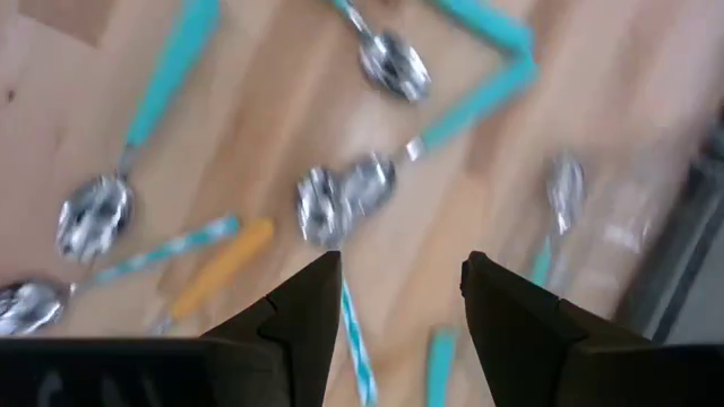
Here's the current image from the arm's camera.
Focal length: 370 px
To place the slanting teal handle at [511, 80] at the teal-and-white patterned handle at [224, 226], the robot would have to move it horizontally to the left in the image.
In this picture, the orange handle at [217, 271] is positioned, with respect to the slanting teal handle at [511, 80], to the left.
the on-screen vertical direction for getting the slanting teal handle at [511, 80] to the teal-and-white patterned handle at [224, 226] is down
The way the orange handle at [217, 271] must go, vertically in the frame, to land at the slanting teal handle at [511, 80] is up.
